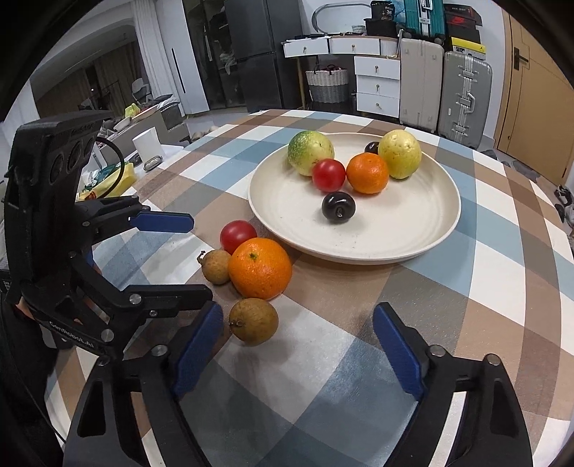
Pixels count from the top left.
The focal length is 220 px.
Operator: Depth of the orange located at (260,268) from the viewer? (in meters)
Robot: 0.132 meters
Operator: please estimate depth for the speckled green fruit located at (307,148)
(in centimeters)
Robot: 20.4 centimeters
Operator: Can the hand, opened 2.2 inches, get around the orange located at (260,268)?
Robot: yes
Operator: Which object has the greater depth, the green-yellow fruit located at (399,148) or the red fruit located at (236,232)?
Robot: the green-yellow fruit
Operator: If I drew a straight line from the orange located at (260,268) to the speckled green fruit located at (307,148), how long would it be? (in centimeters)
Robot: 13.7 centimeters
